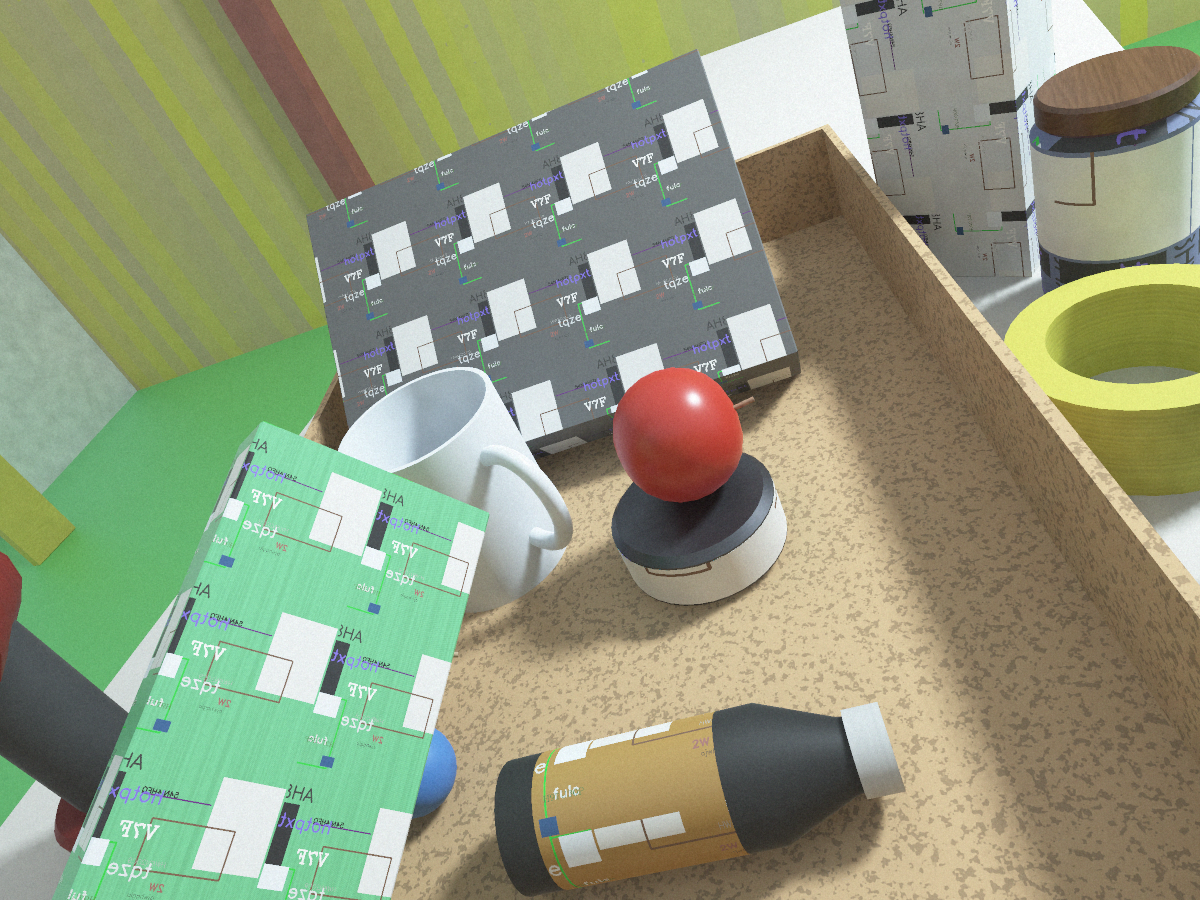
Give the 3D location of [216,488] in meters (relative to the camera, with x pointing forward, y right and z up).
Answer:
(2.575, -1.199, -0.120)

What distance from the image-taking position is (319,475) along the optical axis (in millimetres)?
311

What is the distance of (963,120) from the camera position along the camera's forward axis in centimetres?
46.9

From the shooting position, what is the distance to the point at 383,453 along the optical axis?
473 mm

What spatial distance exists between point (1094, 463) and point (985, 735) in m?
0.105

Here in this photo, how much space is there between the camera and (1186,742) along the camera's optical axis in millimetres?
271

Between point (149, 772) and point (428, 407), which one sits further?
point (428, 407)

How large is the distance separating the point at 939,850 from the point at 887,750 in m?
0.041

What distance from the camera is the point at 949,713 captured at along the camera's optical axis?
31.3cm

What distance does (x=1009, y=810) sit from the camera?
0.279 metres

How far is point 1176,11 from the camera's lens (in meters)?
2.458

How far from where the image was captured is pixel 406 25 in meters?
2.653

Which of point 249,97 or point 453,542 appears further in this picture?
point 249,97

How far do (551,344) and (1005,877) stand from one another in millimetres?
355

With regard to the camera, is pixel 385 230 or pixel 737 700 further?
pixel 385 230

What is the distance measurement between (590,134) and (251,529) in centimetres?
34.4

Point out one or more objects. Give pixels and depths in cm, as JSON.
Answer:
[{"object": "can", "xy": [702, 538], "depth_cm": 38.5}, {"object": "box", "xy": [560, 263], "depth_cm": 51.4}]

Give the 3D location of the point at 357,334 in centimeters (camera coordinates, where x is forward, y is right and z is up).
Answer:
(54.7, -16.1, 7.7)
